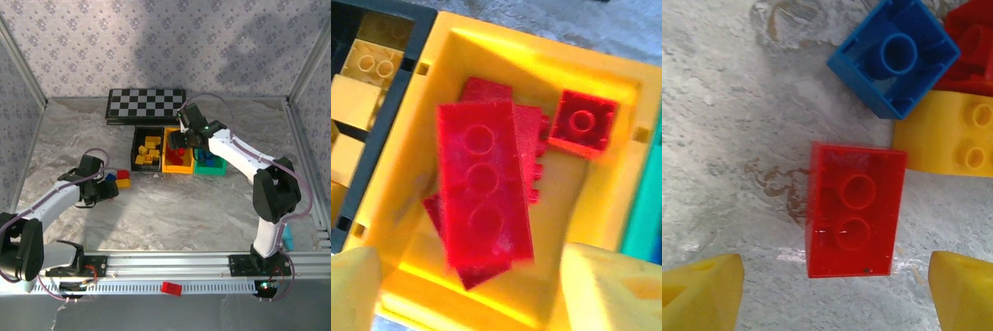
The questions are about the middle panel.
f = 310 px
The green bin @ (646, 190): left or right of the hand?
For alignment with the green bin @ (646, 190), the direction of travel is right.

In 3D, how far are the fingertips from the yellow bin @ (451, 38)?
The straight-line distance between the gripper tips and the yellow bin @ (451, 38) is 119 millimetres.

